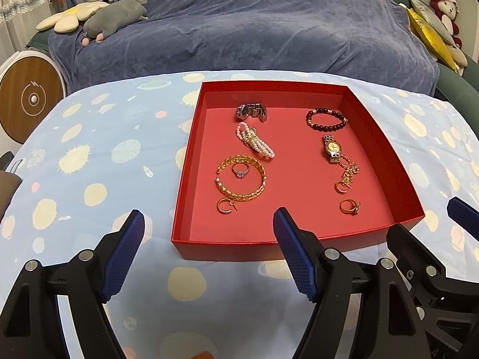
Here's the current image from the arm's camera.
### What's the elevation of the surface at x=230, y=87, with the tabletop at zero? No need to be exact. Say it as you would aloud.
Four centimetres

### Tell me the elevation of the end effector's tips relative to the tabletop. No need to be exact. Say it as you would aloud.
Seven centimetres

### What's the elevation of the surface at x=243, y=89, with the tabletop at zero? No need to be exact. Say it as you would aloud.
Three centimetres

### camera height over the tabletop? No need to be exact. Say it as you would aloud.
Nineteen centimetres

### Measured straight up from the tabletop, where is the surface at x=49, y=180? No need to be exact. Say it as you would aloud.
Zero centimetres

